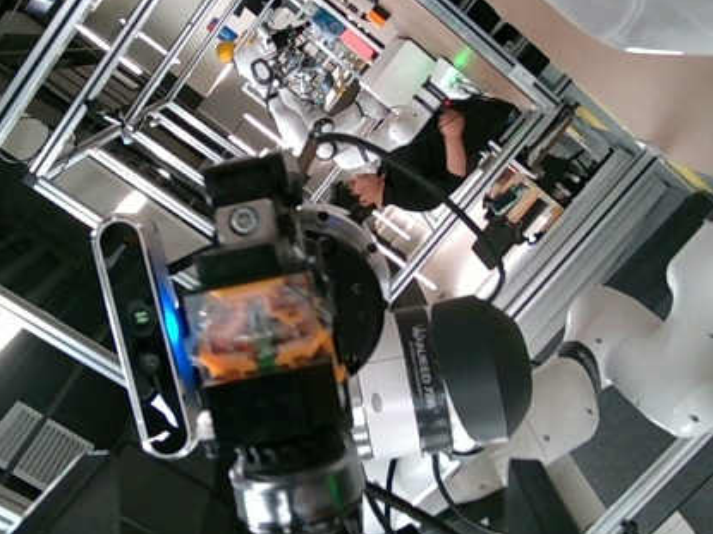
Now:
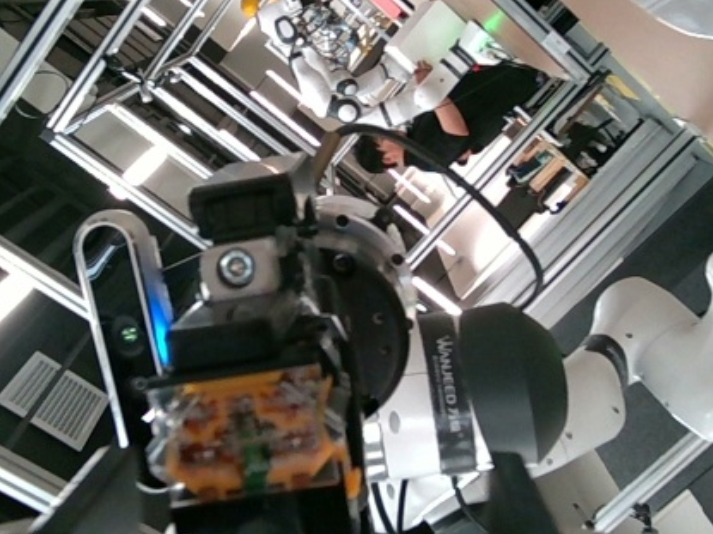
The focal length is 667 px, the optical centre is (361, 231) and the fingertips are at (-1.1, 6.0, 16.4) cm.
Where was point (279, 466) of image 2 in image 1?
[284, 350]
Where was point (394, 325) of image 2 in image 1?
[371, 297]
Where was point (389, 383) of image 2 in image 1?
[368, 346]
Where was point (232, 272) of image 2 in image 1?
[241, 224]
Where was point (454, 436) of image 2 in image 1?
[431, 414]
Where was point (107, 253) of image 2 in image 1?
[119, 248]
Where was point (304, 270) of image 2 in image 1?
[296, 227]
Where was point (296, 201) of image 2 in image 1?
[287, 176]
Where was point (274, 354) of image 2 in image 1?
[277, 268]
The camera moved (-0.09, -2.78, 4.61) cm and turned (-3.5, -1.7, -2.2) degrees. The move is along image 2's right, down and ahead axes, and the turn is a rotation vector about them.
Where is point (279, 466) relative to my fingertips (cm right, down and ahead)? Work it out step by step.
In image 1: (284, 350)
Lens distortion: small
Corrected for the turn = (284, 350) rotated by (3.5, 1.7, 2.2) degrees = (301, 305)
Parallax in y = 305 - 466 = -161 px
Pixels from centre = 305 - 231 = 74 px
Depth = (focal length * move down - pixels from centre * move ahead) / parallax = (667 * (-2.78) - 74 * 4.61) / (-161) = (-1854.26 - 341.14) / (-161) = -2195.4 / (-161) = 13.6 cm
Right of the camera = (x - centre x) * depth / focal length = (279 - 361) * 13.6 / 667 = -1.7 cm
Down from the camera = (y - centre y) * depth / focal length = (466 - 231) * 13.6 / 667 = 4.8 cm
From the fingertips = (right, down, depth) - fingertips = (-1.7, 4.8, 13.6) - (-1.1, 6.0, 16.4) = (-0.6, -1.2, -2.8) cm
Between the fingers? maybe
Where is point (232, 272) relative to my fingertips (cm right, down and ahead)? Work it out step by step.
In image 1: (241, 224)
Lens distortion: small
Corrected for the turn = (241, 224) rotated by (3.5, 1.7, 2.2) degrees = (262, 179)
Parallax in y = 179 - 272 = -93 px
Pixels from centre = 179 - 231 = -52 px
Depth = (focal length * move down - pixels from centre * move ahead) / parallax = (667 * (-2.78) - (-52) * 4.61) / (-93) = (-1854.26 - (-239.72)) / (-93) = -1614.54 / (-93) = 17.4 cm
Right of the camera = (x - centre x) * depth / focal length = (232 - 361) * 17.4 / 667 = -3.4 cm
Down from the camera = (y - centre y) * depth / focal length = (272 - 231) * 17.4 / 667 = 1.1 cm
From the fingertips = (right, down, depth) - fingertips = (-3.4, 1.1, 17.4) - (-1.1, 6.0, 16.4) = (-2.3, -4.9, 1.0) cm
Between the fingers? no
